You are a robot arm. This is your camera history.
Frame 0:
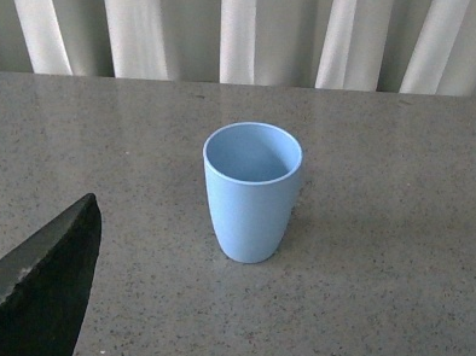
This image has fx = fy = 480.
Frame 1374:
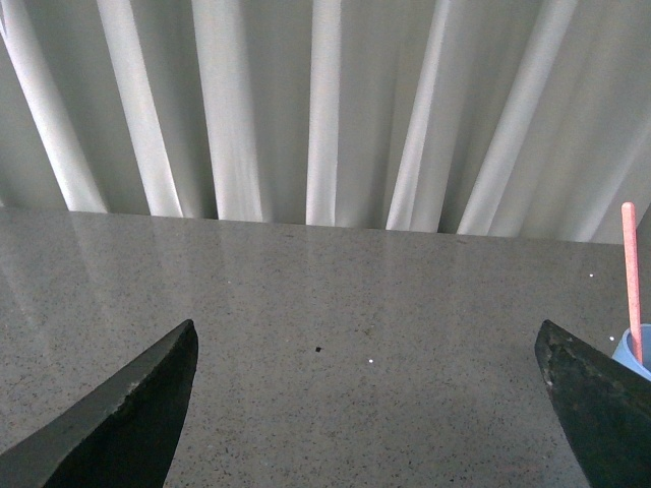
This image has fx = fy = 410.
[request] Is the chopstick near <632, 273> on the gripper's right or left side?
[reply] right
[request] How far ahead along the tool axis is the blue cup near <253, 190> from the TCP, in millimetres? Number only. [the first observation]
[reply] 196
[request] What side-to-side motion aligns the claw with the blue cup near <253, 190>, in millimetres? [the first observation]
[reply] left: 8
